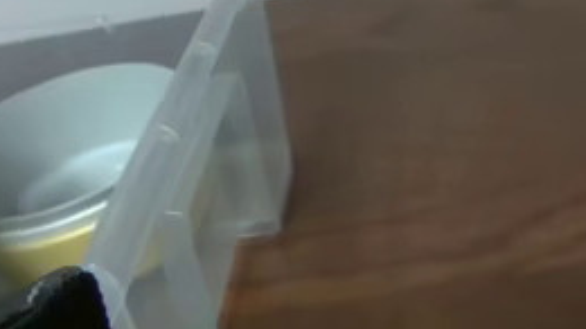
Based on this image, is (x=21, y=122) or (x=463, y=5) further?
(x=463, y=5)

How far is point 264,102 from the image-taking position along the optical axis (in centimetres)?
37.3

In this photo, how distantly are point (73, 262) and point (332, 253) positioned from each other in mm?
113

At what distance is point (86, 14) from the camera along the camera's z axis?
15.87 inches

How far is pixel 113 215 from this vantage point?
0.19 meters

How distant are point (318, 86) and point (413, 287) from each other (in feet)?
0.64

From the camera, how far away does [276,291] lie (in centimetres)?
35.6

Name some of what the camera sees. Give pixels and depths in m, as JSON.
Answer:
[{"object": "container wall", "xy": [194, 120], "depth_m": 0.241}]

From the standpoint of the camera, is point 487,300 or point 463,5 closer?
point 487,300

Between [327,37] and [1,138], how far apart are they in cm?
23.6

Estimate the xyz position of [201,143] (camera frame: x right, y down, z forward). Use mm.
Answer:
(-29, -8, 261)

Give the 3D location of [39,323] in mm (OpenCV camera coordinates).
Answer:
(-26, 17, 88)

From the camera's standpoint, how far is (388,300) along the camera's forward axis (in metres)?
0.33

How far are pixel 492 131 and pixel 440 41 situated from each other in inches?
4.66

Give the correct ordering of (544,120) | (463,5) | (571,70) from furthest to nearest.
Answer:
(463,5) > (571,70) > (544,120)

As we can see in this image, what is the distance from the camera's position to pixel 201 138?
26.0 centimetres

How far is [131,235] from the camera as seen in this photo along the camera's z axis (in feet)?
0.63

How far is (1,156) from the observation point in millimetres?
400
